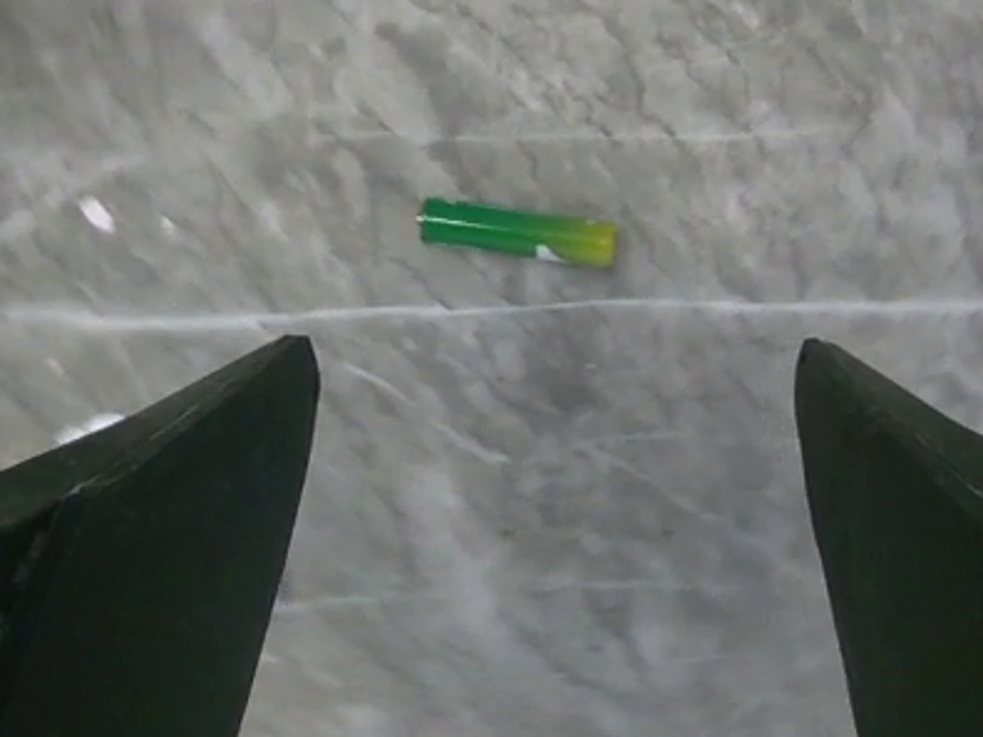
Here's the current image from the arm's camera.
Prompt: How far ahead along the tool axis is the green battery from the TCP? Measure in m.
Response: The green battery lies ahead of the gripper tips, along the gripper axis, by 0.060 metres.

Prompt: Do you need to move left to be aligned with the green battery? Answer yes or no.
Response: Yes

